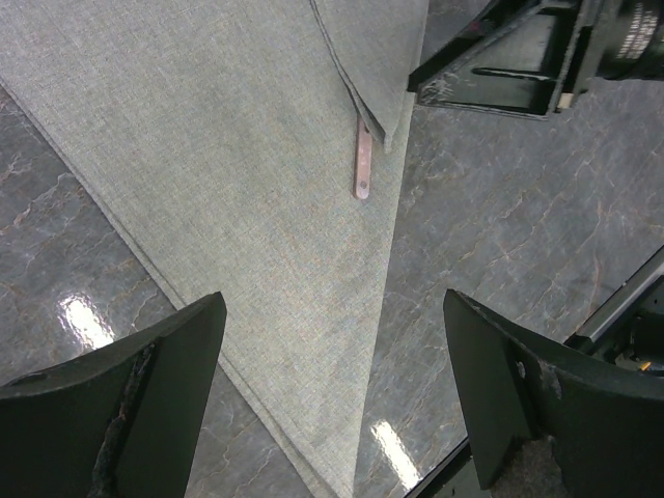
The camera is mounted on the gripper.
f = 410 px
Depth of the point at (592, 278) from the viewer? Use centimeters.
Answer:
49.2
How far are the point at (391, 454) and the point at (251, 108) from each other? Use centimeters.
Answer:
32.5
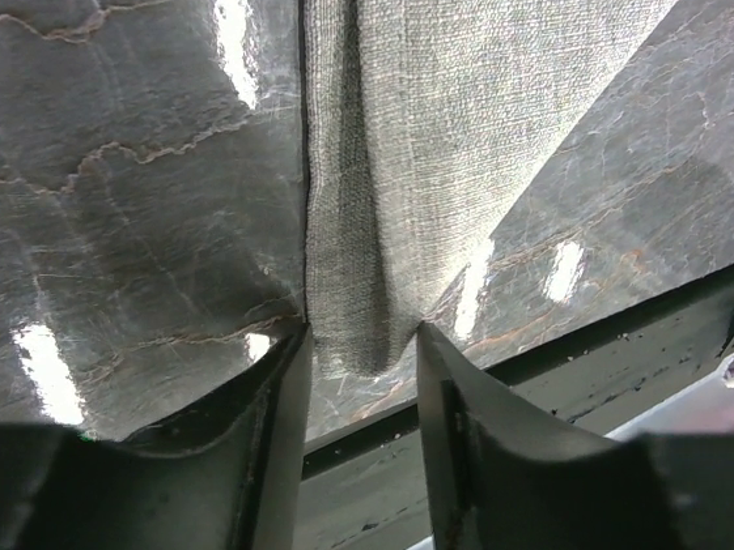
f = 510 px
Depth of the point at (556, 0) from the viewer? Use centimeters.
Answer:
11.8
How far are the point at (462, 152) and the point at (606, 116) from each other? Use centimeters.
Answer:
7.4
